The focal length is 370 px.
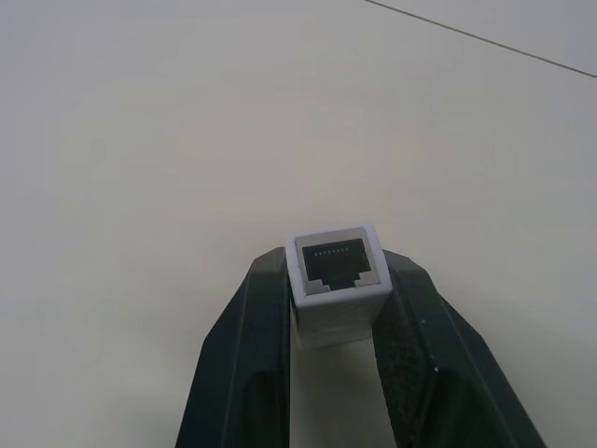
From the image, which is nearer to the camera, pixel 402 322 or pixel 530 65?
pixel 402 322

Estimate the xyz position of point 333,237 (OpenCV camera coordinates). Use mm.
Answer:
(8, 3, 81)

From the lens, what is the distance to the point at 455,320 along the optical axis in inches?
2.56

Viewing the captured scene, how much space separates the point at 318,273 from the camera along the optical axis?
0.077 meters

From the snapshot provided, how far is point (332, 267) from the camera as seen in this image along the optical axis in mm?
78

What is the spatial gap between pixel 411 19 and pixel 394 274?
0.558 ft

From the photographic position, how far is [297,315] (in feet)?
0.263

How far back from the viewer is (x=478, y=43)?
0.588 ft

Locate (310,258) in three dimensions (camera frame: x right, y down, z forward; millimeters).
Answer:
(2, 7, 79)

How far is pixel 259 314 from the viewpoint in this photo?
0.066m

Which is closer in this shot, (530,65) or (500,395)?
(500,395)

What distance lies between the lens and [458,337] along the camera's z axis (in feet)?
0.205

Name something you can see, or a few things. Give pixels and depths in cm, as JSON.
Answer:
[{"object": "white coupler", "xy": [338, 260], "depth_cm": 7.8}]

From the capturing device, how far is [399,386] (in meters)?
0.069

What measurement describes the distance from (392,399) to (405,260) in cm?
2.9

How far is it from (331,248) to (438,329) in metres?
0.027

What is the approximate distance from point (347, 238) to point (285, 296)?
0.065 feet
